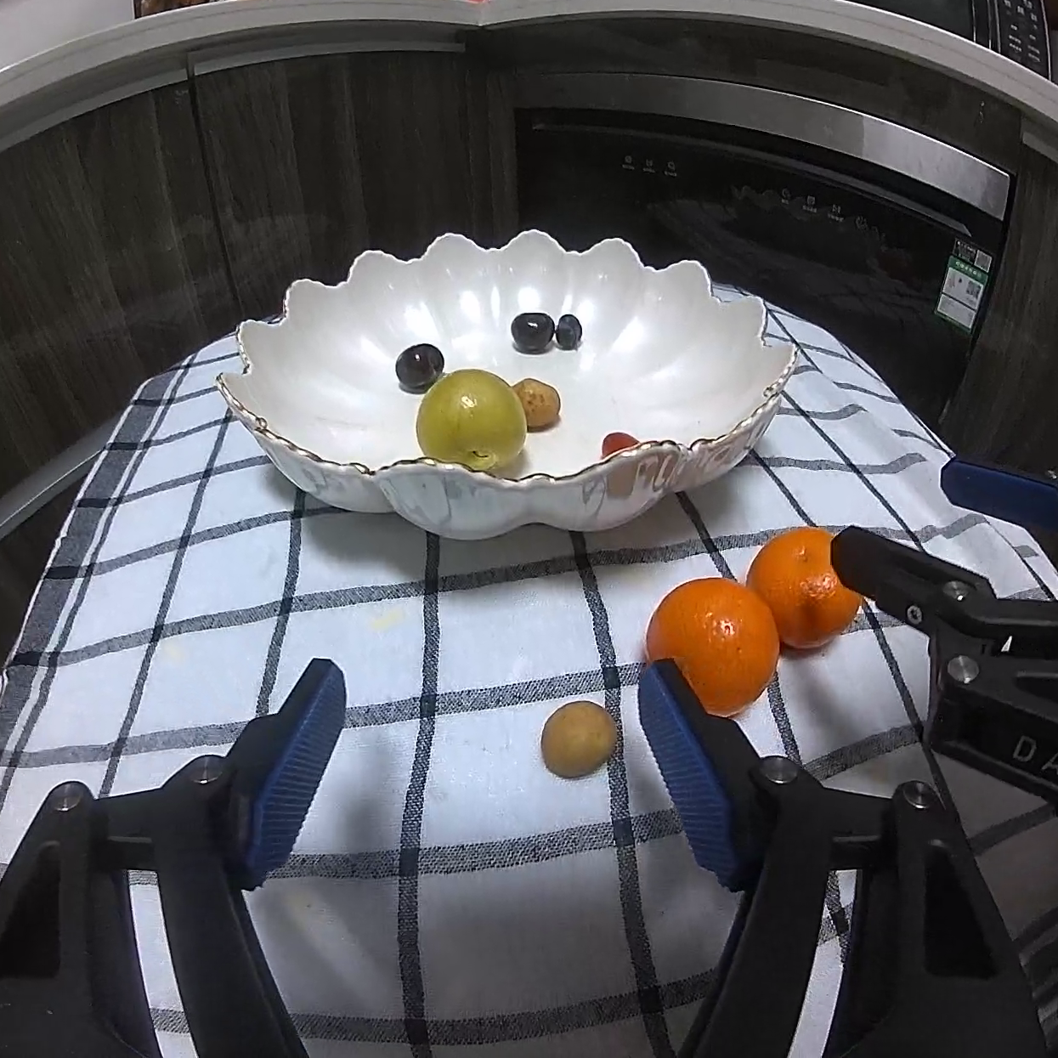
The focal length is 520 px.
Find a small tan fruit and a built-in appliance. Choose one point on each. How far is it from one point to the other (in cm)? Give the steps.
Small tan fruit: pixel (538, 403), depth ≈ 25.3 cm
Built-in appliance: pixel (752, 200), depth ≈ 41.8 cm
Offset across the image ≈ 37.9 cm
Depth offset = 41.8 − 25.3 = 16.5 cm
Distance = √(offset across the image² + depth offset²) = √(37.9² + 16.5²) = 41.3 cm
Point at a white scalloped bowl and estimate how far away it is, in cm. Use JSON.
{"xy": [497, 506], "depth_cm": 16.3}
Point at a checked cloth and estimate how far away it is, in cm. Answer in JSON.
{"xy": [411, 617], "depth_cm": 19.6}
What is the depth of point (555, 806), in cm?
14.1
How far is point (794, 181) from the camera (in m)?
0.370
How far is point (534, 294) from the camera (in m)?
0.345
